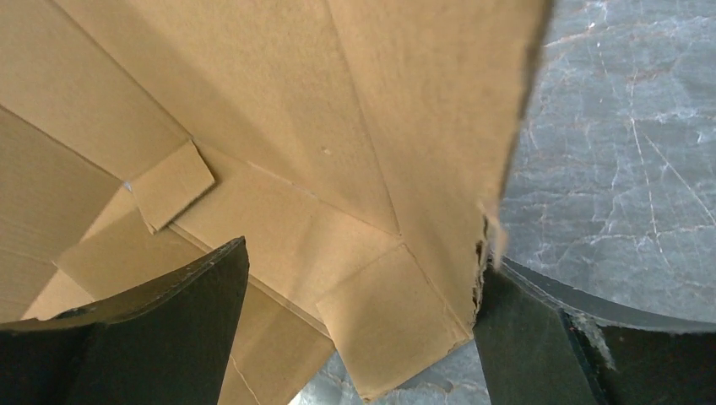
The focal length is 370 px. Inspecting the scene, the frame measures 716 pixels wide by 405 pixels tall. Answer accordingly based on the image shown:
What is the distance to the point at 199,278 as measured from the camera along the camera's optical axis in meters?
0.102

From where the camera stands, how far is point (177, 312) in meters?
0.090

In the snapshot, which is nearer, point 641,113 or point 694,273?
point 694,273

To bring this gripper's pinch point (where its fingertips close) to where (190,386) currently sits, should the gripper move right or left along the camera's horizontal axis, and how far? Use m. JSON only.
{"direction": "left", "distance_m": 0.043}

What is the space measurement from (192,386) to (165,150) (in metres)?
0.202

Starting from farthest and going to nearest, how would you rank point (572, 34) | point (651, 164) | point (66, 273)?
point (66, 273)
point (572, 34)
point (651, 164)

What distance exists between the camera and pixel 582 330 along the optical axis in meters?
0.067

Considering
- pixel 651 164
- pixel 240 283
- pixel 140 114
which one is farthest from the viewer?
pixel 140 114

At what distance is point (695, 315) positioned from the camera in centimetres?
15.0

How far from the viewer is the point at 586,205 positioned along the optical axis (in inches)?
6.95

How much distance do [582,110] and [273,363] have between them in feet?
0.696

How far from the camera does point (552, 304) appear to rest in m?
0.081

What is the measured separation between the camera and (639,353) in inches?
2.13

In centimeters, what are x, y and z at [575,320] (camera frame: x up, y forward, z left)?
(-2.3, 7.1, -4.3)

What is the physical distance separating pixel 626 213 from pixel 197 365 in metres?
0.189

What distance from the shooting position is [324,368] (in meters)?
0.187

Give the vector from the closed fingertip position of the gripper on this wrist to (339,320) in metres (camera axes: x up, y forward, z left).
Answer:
(-0.041, 0.031, 0.007)

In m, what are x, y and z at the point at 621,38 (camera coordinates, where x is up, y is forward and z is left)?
(0.092, 0.201, -0.148)

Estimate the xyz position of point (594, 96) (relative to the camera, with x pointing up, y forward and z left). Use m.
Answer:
(0.058, 0.194, -0.128)

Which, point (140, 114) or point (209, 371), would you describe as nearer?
point (209, 371)

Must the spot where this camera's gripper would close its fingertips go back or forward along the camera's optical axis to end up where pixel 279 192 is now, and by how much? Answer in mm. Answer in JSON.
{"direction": "forward", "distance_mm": 78}

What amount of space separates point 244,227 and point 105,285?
0.107 metres

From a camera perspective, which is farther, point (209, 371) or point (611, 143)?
point (611, 143)

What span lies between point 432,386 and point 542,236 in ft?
0.291

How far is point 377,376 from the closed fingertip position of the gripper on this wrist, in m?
0.066

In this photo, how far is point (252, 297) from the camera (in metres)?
0.211

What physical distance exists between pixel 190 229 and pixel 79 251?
0.297ft
